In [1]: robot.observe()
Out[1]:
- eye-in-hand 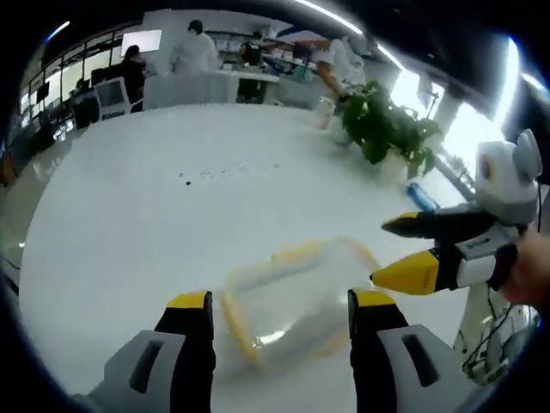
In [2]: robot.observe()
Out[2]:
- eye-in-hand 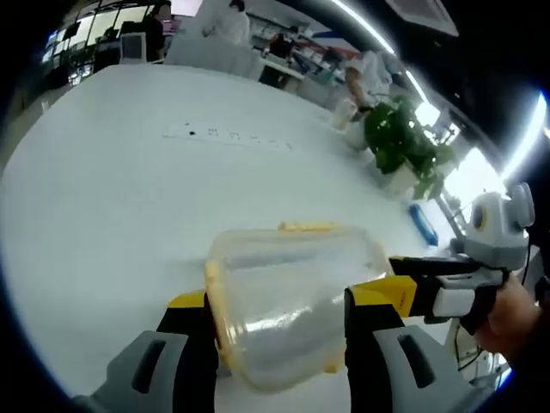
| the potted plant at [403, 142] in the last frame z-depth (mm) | 406 |
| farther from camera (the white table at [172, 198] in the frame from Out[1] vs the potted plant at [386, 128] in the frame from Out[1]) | potted plant |
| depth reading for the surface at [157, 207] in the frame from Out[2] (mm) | 168 |
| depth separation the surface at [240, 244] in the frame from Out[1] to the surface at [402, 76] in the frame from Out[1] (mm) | 3136 |
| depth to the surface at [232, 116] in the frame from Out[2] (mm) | 370 |
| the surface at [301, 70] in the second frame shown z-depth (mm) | 3943 |
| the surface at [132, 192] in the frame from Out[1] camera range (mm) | 267 |
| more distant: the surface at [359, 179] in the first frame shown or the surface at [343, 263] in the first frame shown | surface at [359, 179] in the first frame shown |
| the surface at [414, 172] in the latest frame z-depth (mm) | 436 |
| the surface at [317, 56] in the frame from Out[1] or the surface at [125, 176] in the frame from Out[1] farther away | surface at [317, 56] in the frame from Out[1] |
